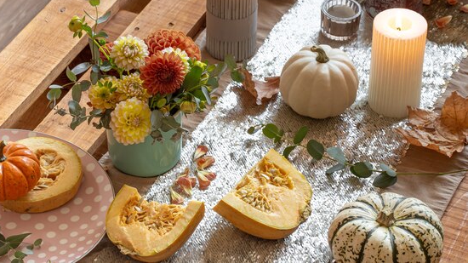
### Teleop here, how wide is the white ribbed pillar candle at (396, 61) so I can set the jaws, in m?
0.07m

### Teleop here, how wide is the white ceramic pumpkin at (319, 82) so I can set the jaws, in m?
0.10m

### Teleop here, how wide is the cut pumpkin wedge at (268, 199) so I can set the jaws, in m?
0.10m

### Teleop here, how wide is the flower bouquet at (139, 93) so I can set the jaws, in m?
0.20m

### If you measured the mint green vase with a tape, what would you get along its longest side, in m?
0.09m

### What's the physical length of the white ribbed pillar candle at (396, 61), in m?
0.14m

